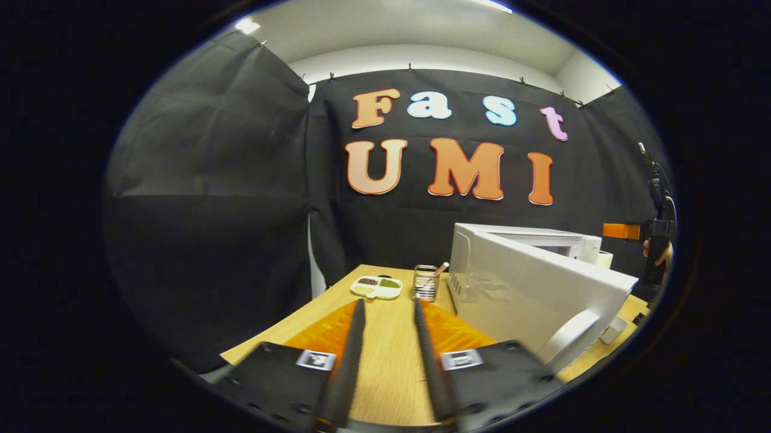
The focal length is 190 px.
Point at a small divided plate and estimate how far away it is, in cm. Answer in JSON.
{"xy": [377, 287], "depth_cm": 57.6}
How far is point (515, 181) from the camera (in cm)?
77.0
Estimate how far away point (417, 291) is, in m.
0.536
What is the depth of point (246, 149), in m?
0.555
